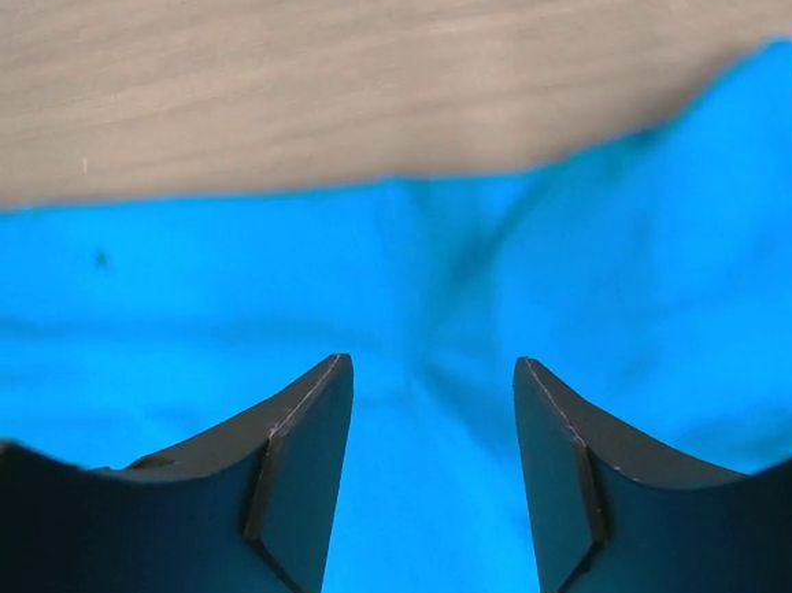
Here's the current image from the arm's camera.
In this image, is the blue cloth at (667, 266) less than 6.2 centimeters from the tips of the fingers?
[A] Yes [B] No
[B] No
